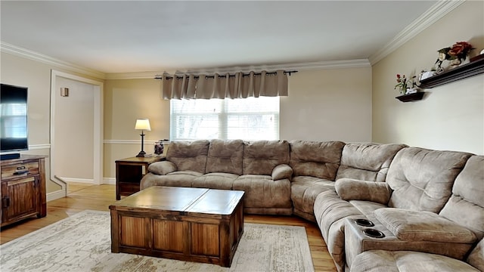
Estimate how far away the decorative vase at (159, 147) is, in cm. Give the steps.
Opposite edges: (159, 140), (159, 155)
Actual span ≈ 28.6 cm
Span in pixels = 155 - 140 = 15 px
Focal length ≈ 240 px
Depth = focal length * actual span / span in pixels = 240 * 28.6 / 15 = 457.6 cm
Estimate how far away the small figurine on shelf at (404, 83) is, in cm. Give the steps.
Opposite edges: (394, 85), (418, 85)
Actual span ≈ 27.7 cm
Span in pixels = 418 - 394 = 24 px
Depth = focal length * actual span / span in pixels = 240 * 27.7 / 24 = 277.0 cm
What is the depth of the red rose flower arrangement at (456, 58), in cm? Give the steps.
Opposite edges: (434, 64), (475, 48)
Actual span ≈ 35.9 cm
Span in pixels = sqrt((475 - 434)^2 + (64 - 48)^2) = 44 px
Depth = focal length * actual span / span in pixels = 240 * 35.9 / 44 = 195.8 cm
